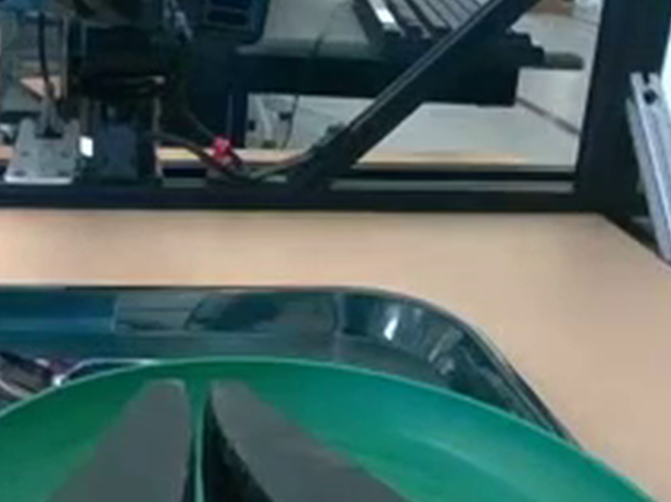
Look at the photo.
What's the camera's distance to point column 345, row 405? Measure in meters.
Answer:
Approximately 0.432 meters.
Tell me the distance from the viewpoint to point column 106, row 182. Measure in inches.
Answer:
29.0 inches or so.
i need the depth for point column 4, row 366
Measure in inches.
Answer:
About 19.1 inches from the camera.
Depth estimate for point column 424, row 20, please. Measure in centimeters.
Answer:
It's roughly 108.1 centimeters from the lens.
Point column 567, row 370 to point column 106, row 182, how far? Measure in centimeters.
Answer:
Straight line: 35.0 centimeters.
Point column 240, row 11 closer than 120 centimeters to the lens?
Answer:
yes
